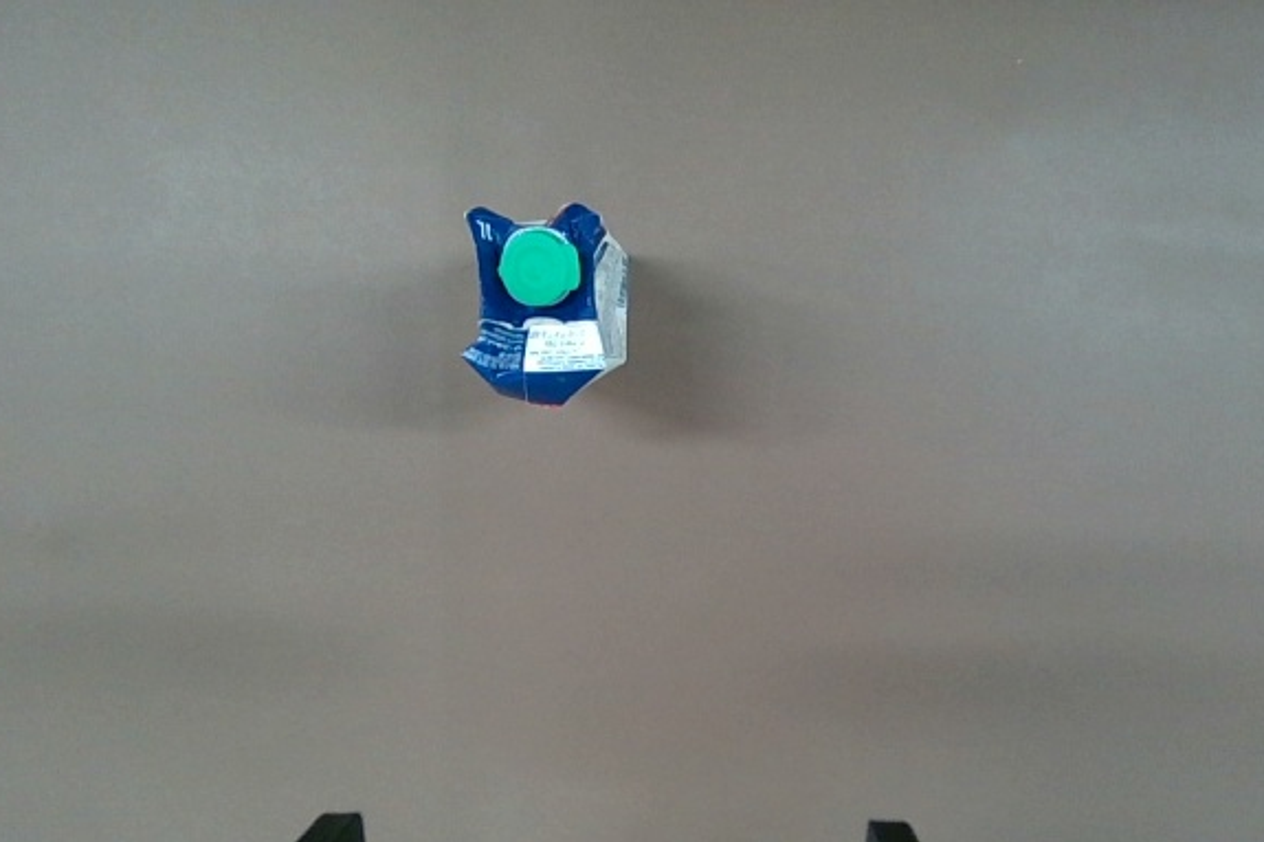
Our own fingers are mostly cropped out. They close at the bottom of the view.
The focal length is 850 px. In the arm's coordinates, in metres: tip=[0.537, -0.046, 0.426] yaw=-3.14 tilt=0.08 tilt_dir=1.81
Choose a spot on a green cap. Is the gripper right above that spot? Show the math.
Green cap: at (539, 269)
Going straight down, the gripper lands at: (645, 496)
Gap right in the image ≈ -0.041 m
Gap up in the image ≈ 0.130 m
Image right, in the arm's axes = (cos(yaw), sin(yaw)) = (cos(-3.14), sin(-3.14)) = (-1.000, -0.002)
Image up, in the arm's axes = (-sin(yaw), cos(yaw)) = (0.002, -1.000)
Move = gap right * image right + gap up * image up = -0.041 * (-1.000, -0.002) + 0.130 * (0.002, -1.000) = (0.041, -0.130) m
Target = tip + move = (0.537, -0.046) + (0.041, -0.130) = (0.578, -0.176) m
Distance to move = sqrt(0.041^2 + (-0.130)^2) = 0.136 m
Lined up (within 0.02 m)? 0.136 >= 0.02, so no
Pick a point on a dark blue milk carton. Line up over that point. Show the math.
Dark blue milk carton: at (550, 339)
Going straight down, the gripper lands at: (645, 496)
Gap right in the image ≈ -0.038 m
Gap up in the image ≈ 0.100 m
Image right, in the arm's axes = (cos(yaw), sin(yaw)) = (cos(-3.14), sin(-3.14)) = (-1.000, -0.002)
Image up, in the arm's axes = (-sin(yaw), cos(yaw)) = (0.002, -1.000)
Move = gap right * image right + gap up * image up = -0.038 * (-1.000, -0.002) + 0.100 * (0.002, -1.000) = (0.038, -0.100) m
Target = tip + move = (0.537, -0.046) + (0.038, -0.100) = (0.575, -0.146) m
Distance to move = sqrt(0.038^2 + (-0.100)^2) = 0.107 m
Lined up before moving (within 0.02 m)? 0.107 >= 0.02, so no
